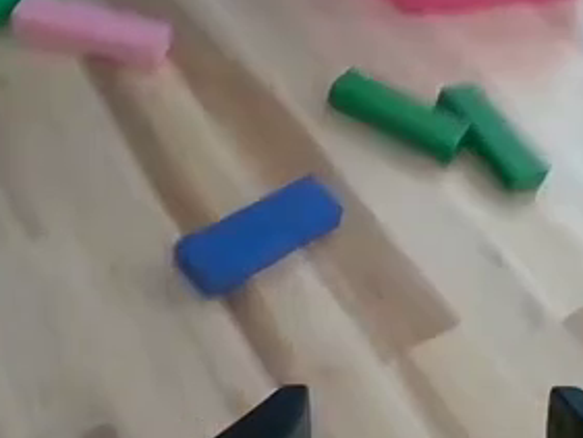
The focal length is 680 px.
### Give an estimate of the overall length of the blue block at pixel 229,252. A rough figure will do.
About 7 centimetres

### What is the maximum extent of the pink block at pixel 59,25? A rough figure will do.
About 8 centimetres

